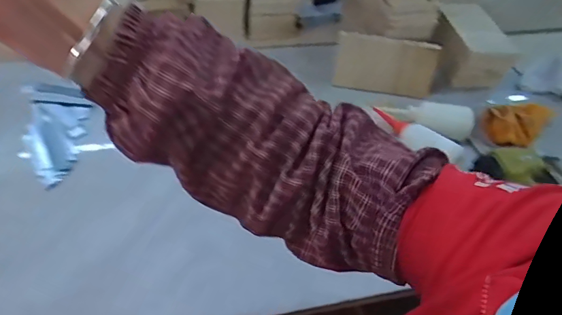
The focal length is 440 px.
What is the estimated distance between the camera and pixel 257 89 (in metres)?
0.293

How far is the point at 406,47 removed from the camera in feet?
2.800

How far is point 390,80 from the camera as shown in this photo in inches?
36.46

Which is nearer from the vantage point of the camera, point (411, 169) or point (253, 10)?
point (411, 169)

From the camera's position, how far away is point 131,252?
0.594 meters

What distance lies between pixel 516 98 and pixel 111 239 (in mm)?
849

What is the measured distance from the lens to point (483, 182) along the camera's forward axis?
0.264 m

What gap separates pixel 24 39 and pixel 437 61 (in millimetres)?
800

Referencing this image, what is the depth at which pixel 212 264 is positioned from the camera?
2.022 ft

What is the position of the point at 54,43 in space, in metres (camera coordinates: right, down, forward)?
(-0.126, -0.063, 0.245)

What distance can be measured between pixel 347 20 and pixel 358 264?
84.1 cm

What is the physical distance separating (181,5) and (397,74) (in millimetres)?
468

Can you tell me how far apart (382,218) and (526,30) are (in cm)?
111.2

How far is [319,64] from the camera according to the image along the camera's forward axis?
104.3 cm

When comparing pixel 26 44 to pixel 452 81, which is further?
pixel 452 81

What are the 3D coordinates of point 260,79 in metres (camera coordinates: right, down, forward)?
(-0.014, -0.053, 0.298)

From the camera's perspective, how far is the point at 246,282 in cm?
62.6

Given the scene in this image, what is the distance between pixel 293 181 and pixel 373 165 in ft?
0.168

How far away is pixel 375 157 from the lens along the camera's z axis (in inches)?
10.99

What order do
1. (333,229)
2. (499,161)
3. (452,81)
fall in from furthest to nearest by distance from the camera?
1. (452,81)
2. (499,161)
3. (333,229)

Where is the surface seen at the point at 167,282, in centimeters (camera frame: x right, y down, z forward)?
(-15.6, 17.3, 60.9)

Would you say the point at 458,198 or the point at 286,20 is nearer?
the point at 458,198

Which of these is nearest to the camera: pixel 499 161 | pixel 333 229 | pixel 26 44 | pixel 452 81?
pixel 26 44
